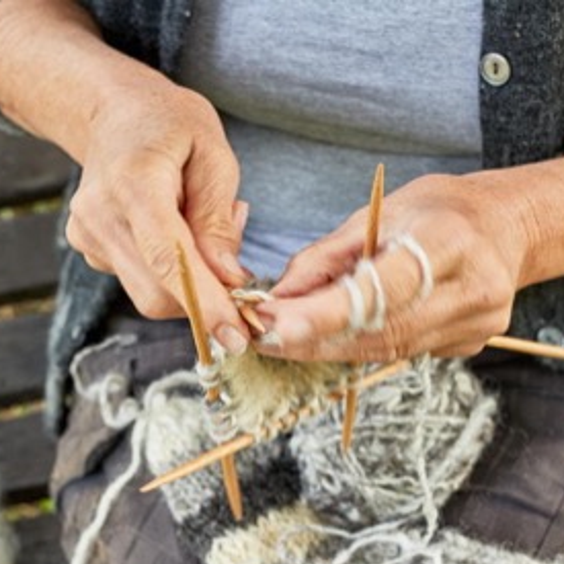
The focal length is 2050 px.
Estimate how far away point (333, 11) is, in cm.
126.1
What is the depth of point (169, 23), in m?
1.290
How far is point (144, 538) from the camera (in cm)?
129.6
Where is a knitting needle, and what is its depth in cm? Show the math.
Location: (364, 255)
Edges: (345, 450), (380, 163)
Apparent size = √((380 − 345)² + (450 − 163)²) = 289 px
Real size ≈ 15.2 cm
Distance = focal length × real size ÷ apparent size = 2050 × 15.2 ÷ 289 = 107.8 cm
